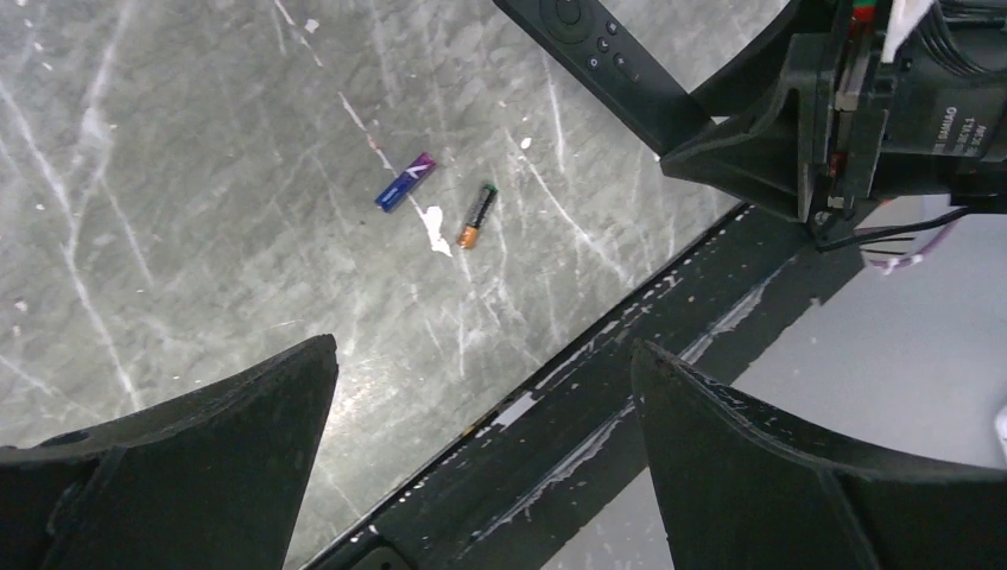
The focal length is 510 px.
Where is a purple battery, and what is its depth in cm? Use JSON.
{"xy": [420, 166], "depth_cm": 30.5}
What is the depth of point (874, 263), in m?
0.474
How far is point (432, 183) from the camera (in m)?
0.318
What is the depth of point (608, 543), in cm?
39.8
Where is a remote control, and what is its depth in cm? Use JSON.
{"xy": [575, 29], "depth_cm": 25.7}
